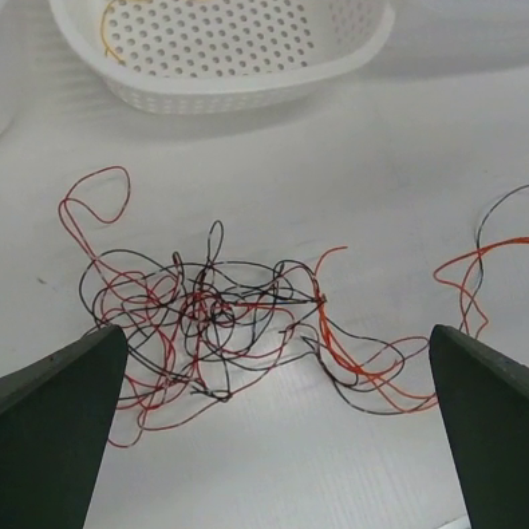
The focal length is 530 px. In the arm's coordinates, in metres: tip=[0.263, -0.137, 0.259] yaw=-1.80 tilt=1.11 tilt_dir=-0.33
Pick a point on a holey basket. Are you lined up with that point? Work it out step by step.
Holey basket: at (280, 20)
Going straight down, the gripper lands at: (213, 371)
Error right in the picture ≈ 0.048 m
Error up in the picture ≈ 0.297 m
Picture right, in the arm's axes = (cos(yaw), sin(yaw)) = (cos(-1.80), sin(-1.80)) = (-0.227, -0.974)
Picture up, in the arm's axes = (-sin(yaw), cos(yaw)) = (0.974, -0.227)
Move = error right × picture right + error up × picture up = 0.048 × (-0.227, -0.974) + 0.297 × (0.974, -0.227) = (0.278, -0.114) m
New position = tip + move = (0.263, -0.137) + (0.278, -0.114) = (0.541, -0.251) m
Length of the move = √(0.278² + (-0.114)²) = 0.300 m
Lined up (within 0.02 m)? 0.300 ≥ 0.02, so no
